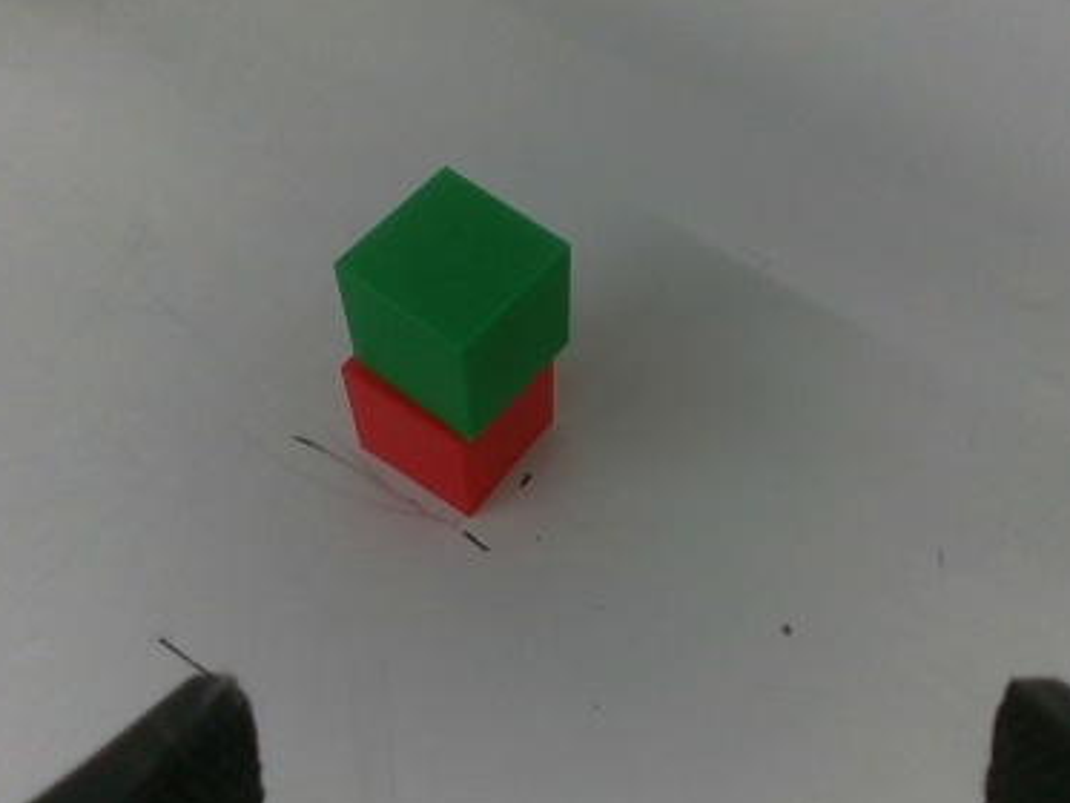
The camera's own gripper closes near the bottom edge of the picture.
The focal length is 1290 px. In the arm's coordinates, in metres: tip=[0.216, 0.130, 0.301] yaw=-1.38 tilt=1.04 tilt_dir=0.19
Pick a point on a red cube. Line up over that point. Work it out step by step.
Red cube: pixel (448, 443)
Spot straight below the gripper: below the picture
Gap right in the picture ≈ -0.042 m
Gap up in the picture ≈ 0.207 m
Picture right, in the arm's axes = (cos(yaw), sin(yaw)) = (cos(-1.38), sin(-1.38)) = (0.190, -0.982)
Picture up, in the arm's axes = (-sin(yaw), cos(yaw)) = (0.982, 0.190)
Move = gap right × picture right + gap up × picture up = -0.042 × (0.190, -0.982) + 0.207 × (0.982, 0.190) = (0.195, 0.081) m
Target = tip + move = (0.216, 0.130) + (0.195, 0.081) = (0.411, 0.211) m
Length of the move = √(0.195² + 0.081²) = 0.211 m
Lined up before moving (within 0.02 m)? 0.211 ≥ 0.02, so no
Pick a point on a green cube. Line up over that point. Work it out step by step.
Green cube: pixel (454, 296)
Spot straight below the gripper: below the picture
Gap right in the picture ≈ -0.036 m
Gap up in the picture ≈ 0.212 m
Picture right, in the arm's axes = (cos(yaw), sin(yaw)) = (cos(-1.38), sin(-1.38)) = (0.190, -0.982)
Picture up, in the arm's axes = (-sin(yaw), cos(yaw)) = (0.982, 0.190)
Move = gap right × picture right + gap up × picture up = -0.036 × (0.190, -0.982) + 0.212 × (0.982, 0.190) = (0.201, 0.076) m
Target = tip + move = (0.216, 0.130) + (0.201, 0.076) = (0.417, 0.206) m
Length of the move = √(0.201² + 0.076²) = 0.215 m
Lined up before moving (within 0.02 m)? 0.215 ≥ 0.02, so no
